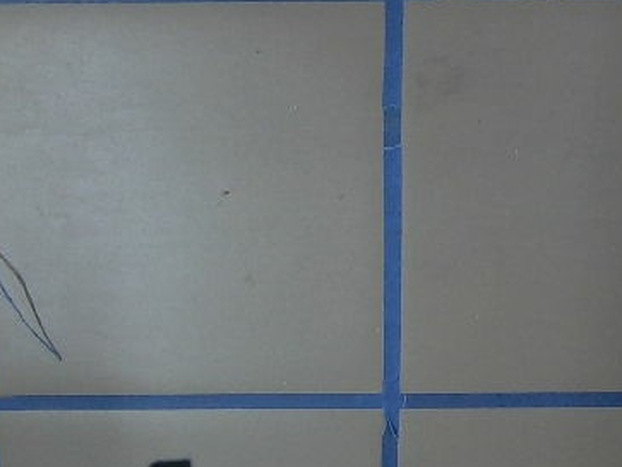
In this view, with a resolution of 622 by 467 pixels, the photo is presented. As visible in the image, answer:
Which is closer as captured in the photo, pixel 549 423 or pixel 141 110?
pixel 141 110

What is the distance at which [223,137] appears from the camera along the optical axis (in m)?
0.45

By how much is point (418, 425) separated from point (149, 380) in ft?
0.54

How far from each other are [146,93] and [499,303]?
234mm

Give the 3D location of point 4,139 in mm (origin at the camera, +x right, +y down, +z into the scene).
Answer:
(-170, -53, 455)

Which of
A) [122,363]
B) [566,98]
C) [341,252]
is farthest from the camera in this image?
[122,363]

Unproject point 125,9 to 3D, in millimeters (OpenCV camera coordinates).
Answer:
(-99, -120, 428)

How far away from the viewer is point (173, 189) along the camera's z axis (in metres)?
0.46

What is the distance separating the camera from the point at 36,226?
46.9 cm

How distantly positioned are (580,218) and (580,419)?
129 millimetres

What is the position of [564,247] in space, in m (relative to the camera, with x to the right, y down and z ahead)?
(0.146, 0.008, 0.450)

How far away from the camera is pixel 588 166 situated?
0.44 meters

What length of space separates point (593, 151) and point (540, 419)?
0.17 metres

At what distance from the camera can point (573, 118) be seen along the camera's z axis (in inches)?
16.85

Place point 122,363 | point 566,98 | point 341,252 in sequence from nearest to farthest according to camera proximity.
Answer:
1. point 566,98
2. point 341,252
3. point 122,363

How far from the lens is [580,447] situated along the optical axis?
19.22 inches

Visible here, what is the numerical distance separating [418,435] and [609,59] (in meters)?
0.25

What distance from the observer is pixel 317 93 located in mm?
434

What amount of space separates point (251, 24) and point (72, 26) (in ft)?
0.31

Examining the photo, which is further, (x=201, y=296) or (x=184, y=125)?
(x=201, y=296)

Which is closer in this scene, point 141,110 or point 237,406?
point 141,110

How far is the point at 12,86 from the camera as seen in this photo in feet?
1.46

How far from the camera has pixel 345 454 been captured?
0.50 m
